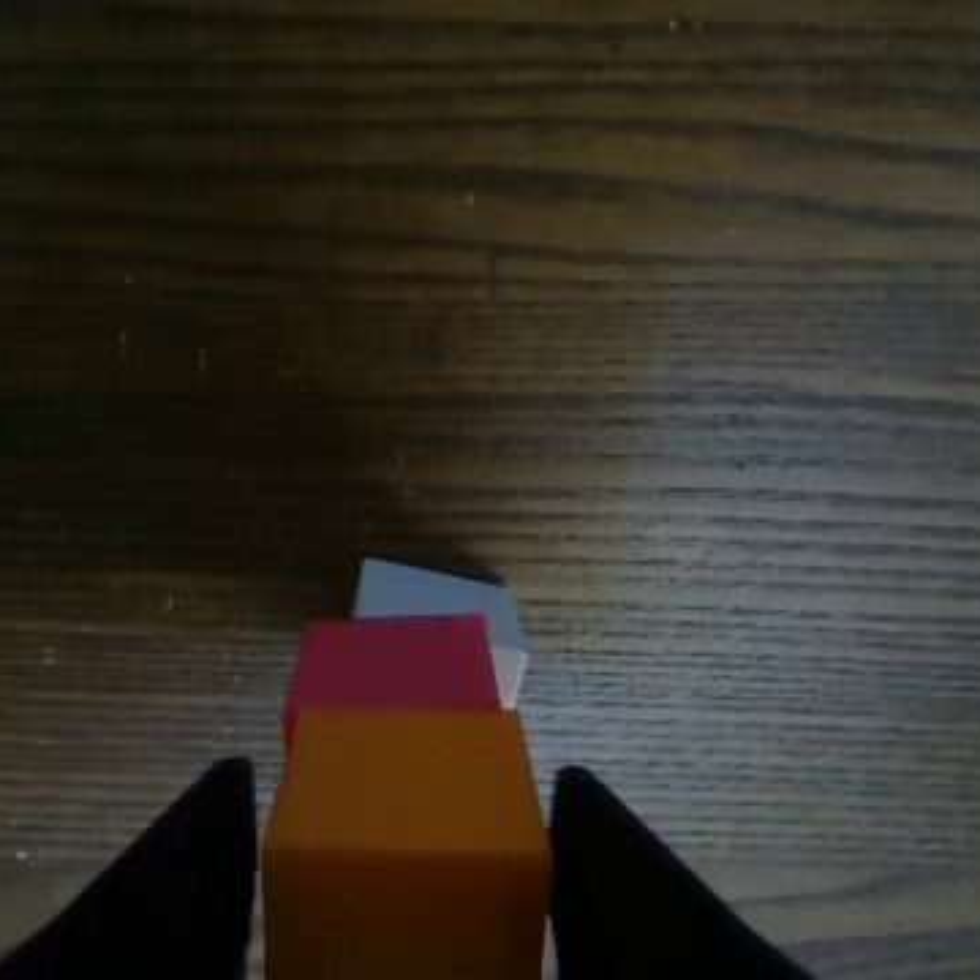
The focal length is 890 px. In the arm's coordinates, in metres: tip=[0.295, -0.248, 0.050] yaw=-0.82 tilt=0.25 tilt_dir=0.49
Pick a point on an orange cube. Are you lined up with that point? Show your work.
Orange cube: at (406, 837)
Going straight down, the gripper lands at: (391, 818)
Gap right in the image ≈ 0.002 m
Gap up in the image ≈ 0.008 m (measured in the arm's xy plane; from this camera angle, the point appears below the landing spot)
Image right, in the arm's axes = (cos(yaw), sin(yaw)) = (cos(-0.82), sin(-0.82)) = (0.682, -0.731)
Image up, in the arm's axes = (-sin(yaw), cos(yaw)) = (0.731, 0.682)
Move = gap right × image right + gap up × image up = 0.002 × (0.682, -0.731) + 0.008 × (0.731, 0.682) = (0.007, 0.004) m
Target = tip + move = (0.295, -0.248) + (0.007, 0.004) = (0.302, -0.244) m
Distance to move = √(0.007² + 0.004²) = 0.008 m
Lined up (within 0.02 m)? 0.008 < 0.02, so yes
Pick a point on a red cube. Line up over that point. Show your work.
Red cube: at (393, 668)
Going straight down, the gripper lands at: (391, 818)
Gap right in the image ≈ 0.000 m
Gap up in the image ≈ 0.009 m
Image right, in the arm's axes = (cos(yaw), sin(yaw)) = (cos(-0.82), sin(-0.82)) = (0.682, -0.731)
Image up, in the arm's axes = (-sin(yaw), cos(yaw)) = (0.731, 0.682)
Move = gap right × image right + gap up × image up = 0.000 × (0.682, -0.731) + 0.009 × (0.731, 0.682) = (0.007, 0.006) m
Target = tip + move = (0.295, -0.248) + (0.007, 0.006) = (0.302, -0.242) m
Distance to move = √(0.007² + 0.006²) = 0.009 m
Lined up to begin with (within 0.02 m)? 0.009 < 0.02, so yes
